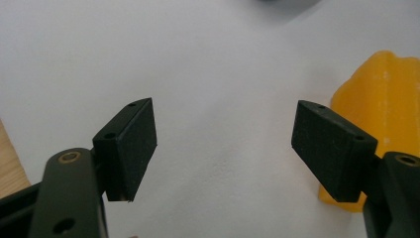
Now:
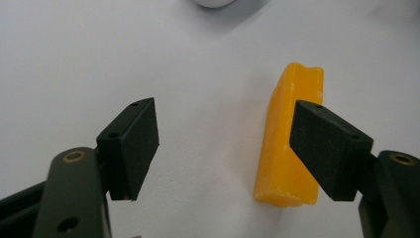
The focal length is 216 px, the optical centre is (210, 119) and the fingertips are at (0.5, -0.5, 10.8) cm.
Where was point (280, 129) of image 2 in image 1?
[370, 120]
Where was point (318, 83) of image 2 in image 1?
[415, 74]
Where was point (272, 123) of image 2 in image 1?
[351, 116]
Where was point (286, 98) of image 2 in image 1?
[378, 87]
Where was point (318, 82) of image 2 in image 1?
[415, 73]
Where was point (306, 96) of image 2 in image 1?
[401, 87]
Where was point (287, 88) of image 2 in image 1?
[378, 77]
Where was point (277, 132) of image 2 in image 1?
[368, 124]
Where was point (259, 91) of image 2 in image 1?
[320, 85]
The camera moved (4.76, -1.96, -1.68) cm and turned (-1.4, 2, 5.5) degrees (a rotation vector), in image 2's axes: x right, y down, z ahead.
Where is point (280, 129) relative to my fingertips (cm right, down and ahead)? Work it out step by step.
Match in image 1: (370, 120)
Lens distortion: small
Corrected for the turn = (370, 120) rotated by (1.4, -2, -5.5) degrees = (358, 100)
Shift in x = 358 - 280 = 78 px
Pixels from centre = 358 - 210 = 148 px
Depth = (focal length · move right - pixels from centre · move ahead) / shift = (216 · 4.76 - 148 · (-1.68)) / 78 = (1028.16 - (-248.64)) / 78 = 1276.8 / 78 = 16.4 cm
Right of the camera = (x - centre x) · depth / focal length = (280 - 210) · 16.4 / 216 = 5.3 cm
Down from the camera = (y - centre y) · depth / focal length = (129 - 119) · 16.4 / 216 = 0.8 cm
From the fingertips = (right, down, depth) - fingertips = (5.3, 0.8, 16.4) - (0.5, -0.5, 10.8) = (4.8, 1.3, 5.6) cm
Would the fingertips close on that exact spot? no
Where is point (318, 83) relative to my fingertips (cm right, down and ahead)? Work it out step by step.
Match in image 1: (415, 74)
Lens distortion: small
Corrected for the turn = (415, 74) rotated by (1.4, -2, -5.5) degrees = (397, 51)
Shift in x = 397 - 318 = 79 px
Pixels from centre = 397 - 210 = 187 px
Depth = (focal length · move right - pixels from centre · move ahead) / shift = (216 · 4.76 - 187 · (-1.68)) / 79 = (1028.16 - (-314.16)) / 79 = 1342.32 / 79 = 17.0 cm
Right of the camera = (x - centre x) · depth / focal length = (318 - 210) · 17.0 / 216 = 8.5 cm
Down from the camera = (y - centre y) · depth / focal length = (83 - 119) · 17.0 / 216 = -2.8 cm
From the fingertips = (right, down, depth) - fingertips = (8.5, -2.8, 17.0) - (0.5, -0.5, 10.8) = (8.0, -2.3, 6.2) cm
Would the fingertips close on that exact spot? no
